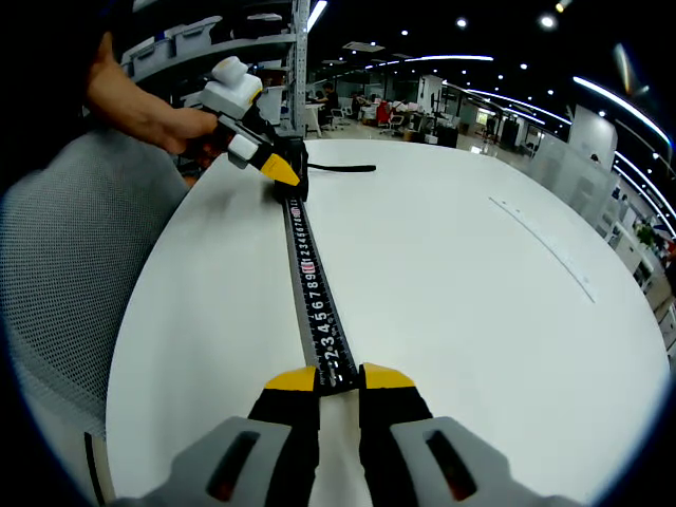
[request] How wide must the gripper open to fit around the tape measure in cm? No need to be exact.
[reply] 3 cm
